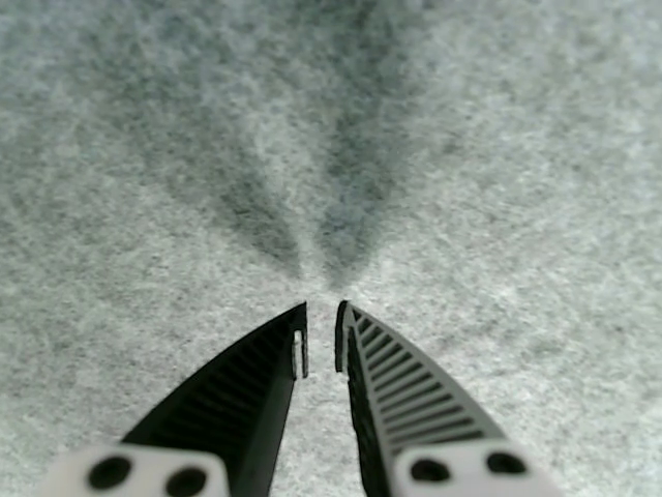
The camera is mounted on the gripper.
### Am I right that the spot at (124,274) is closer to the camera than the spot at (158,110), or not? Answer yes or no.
No.

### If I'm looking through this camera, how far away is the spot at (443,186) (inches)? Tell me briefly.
Approximately 4 inches.

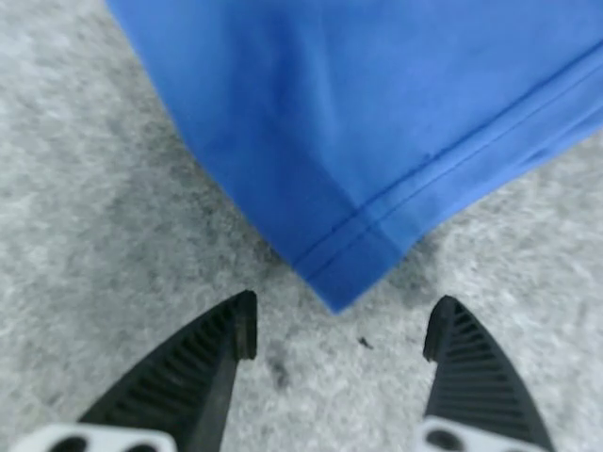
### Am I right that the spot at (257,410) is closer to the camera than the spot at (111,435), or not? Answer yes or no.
No.

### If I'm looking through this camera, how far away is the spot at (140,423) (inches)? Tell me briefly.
Approximately 3 inches.

